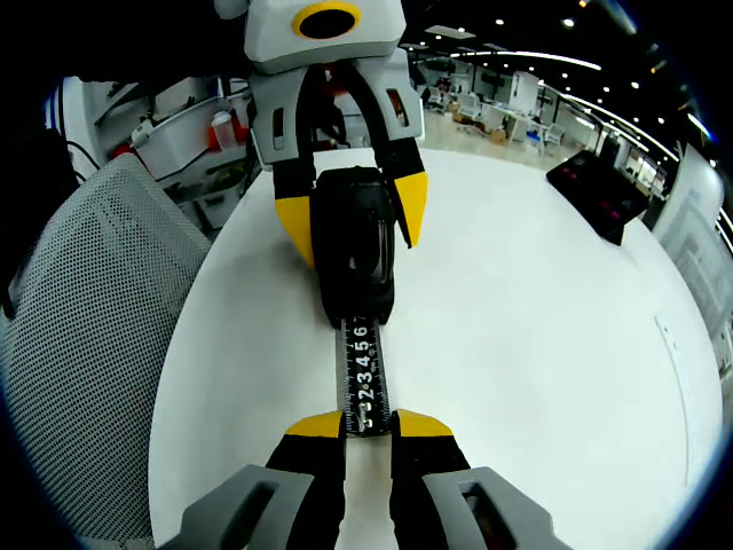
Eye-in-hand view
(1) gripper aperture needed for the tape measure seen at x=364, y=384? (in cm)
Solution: Probably around 2.3 centimeters.
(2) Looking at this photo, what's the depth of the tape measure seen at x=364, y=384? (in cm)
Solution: 12.5 centimeters from the camera.
